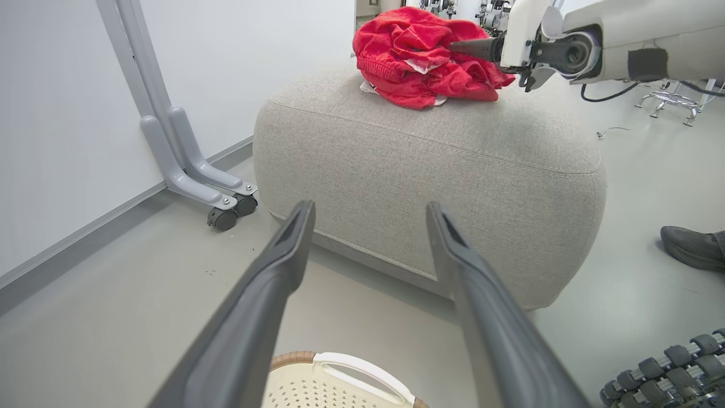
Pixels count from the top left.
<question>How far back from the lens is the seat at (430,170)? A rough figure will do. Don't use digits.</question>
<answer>thirty-six centimetres</answer>
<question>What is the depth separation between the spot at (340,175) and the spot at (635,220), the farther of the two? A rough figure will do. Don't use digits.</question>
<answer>thirty-four centimetres</answer>
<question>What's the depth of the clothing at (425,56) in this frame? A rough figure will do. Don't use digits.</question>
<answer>thirty-six centimetres</answer>
